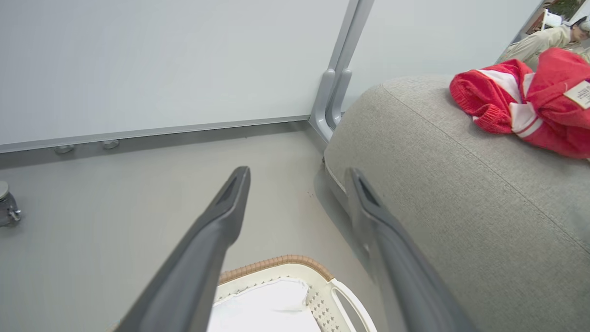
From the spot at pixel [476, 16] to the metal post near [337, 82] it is 59.7 cm.
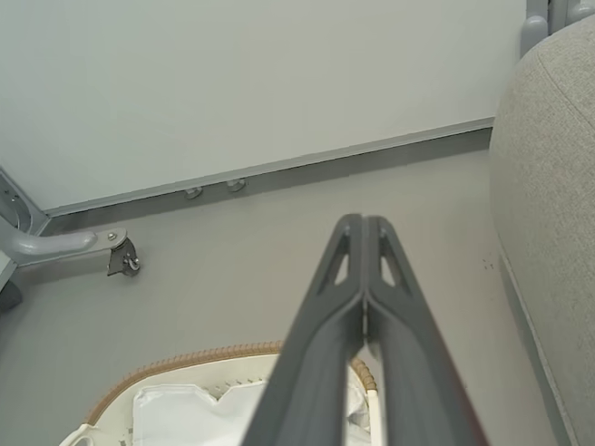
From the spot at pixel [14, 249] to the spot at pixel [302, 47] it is 60.0 cm.
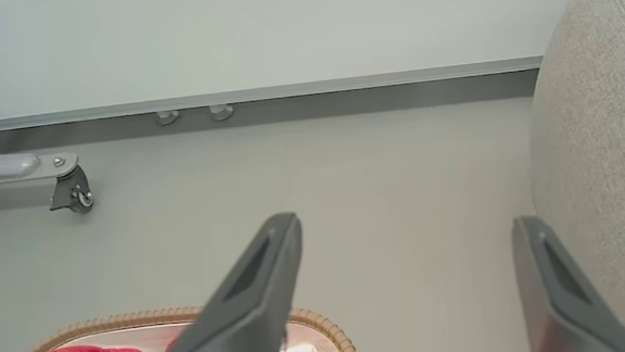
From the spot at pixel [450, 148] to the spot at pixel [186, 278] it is 37.9 cm.
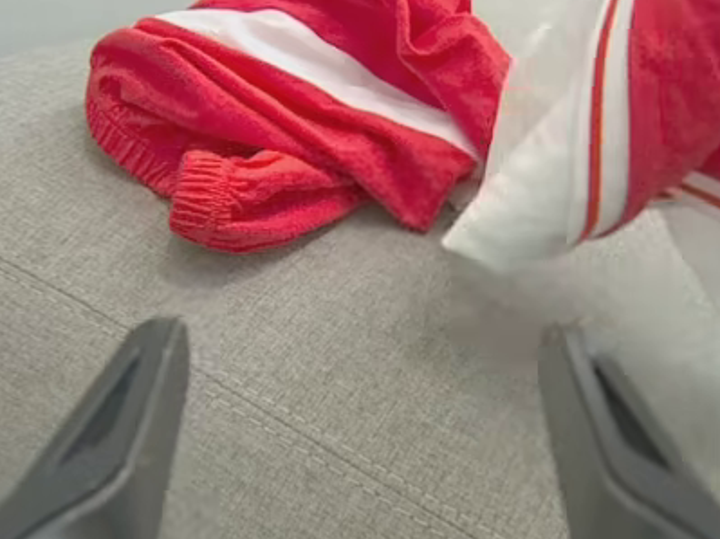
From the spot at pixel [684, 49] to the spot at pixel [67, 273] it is 22.3 cm.
